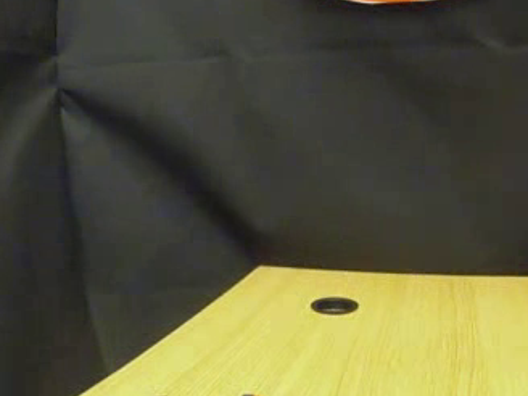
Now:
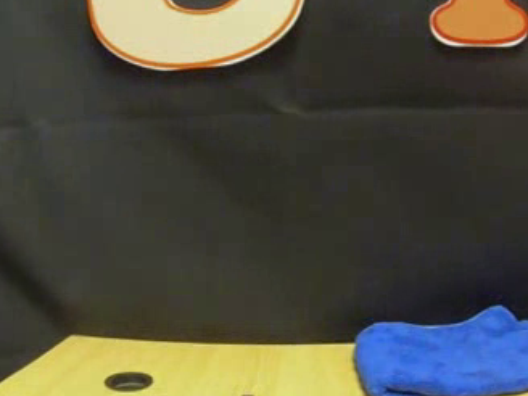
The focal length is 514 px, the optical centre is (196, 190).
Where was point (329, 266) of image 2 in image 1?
[524, 200]
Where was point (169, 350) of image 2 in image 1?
[362, 279]
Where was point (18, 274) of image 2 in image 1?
[215, 204]
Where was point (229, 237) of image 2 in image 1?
[434, 168]
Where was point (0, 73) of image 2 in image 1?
[202, 6]
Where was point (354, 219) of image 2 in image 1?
out of view
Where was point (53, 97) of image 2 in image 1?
[259, 29]
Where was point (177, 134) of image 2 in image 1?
[387, 66]
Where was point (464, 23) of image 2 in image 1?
out of view
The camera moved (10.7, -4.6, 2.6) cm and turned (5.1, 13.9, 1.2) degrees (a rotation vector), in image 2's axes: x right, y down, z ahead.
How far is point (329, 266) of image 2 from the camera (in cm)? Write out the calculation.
Same point in image 1: (524, 200)
Lens distortion: too large to triangulate
Depth by eye ≈ 61.4 cm
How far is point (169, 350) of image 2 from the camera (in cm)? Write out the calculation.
Same point in image 1: (362, 279)
Lens distortion: too large to triangulate
Depth by eye ≈ 65.2 cm
